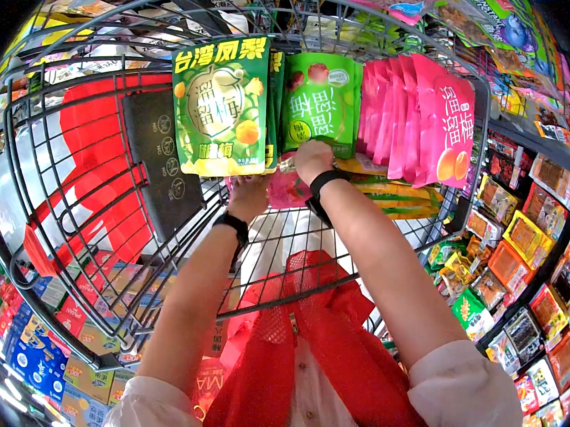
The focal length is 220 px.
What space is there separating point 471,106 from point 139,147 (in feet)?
1.913

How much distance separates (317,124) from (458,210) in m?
0.380

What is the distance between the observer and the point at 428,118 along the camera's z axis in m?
0.269

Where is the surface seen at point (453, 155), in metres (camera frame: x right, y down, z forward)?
(0.292, -0.107, 0.291)

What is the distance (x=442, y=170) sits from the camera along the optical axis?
299 millimetres

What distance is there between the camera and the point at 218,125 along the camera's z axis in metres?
0.317

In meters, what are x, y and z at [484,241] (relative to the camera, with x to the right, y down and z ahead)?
(1.056, 0.124, 0.795)

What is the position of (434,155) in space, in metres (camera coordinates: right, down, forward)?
(0.243, -0.101, 0.291)

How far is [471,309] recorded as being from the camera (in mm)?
799

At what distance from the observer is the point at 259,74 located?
11.54 inches

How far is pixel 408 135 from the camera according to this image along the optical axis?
1.054 ft

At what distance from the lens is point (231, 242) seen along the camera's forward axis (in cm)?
33.3

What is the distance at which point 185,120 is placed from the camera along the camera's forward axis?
332mm

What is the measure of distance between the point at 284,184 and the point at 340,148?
6.27 inches

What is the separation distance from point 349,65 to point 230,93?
292 millimetres

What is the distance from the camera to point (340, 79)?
1.325 feet

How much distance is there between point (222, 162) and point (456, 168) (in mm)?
411

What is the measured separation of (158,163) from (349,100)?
0.403 meters
